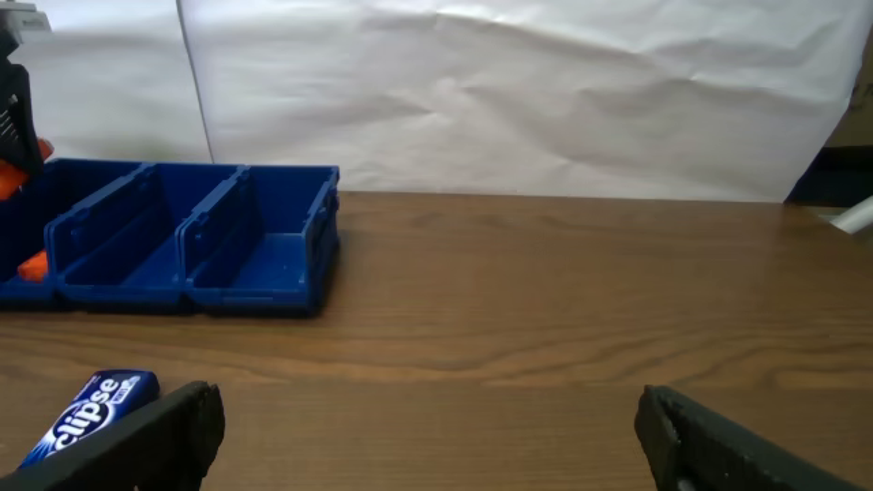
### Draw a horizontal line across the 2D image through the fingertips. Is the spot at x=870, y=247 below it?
no

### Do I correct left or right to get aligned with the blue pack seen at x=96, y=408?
left

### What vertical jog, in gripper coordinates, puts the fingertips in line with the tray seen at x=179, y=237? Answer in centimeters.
8.0 centimeters down

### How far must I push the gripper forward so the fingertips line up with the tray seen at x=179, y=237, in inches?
9.0 inches

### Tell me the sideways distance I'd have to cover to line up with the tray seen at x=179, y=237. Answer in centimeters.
20.0 centimeters to the left

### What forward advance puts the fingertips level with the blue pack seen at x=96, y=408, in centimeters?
10.8 centimeters

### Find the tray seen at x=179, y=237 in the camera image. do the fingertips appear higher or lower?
lower

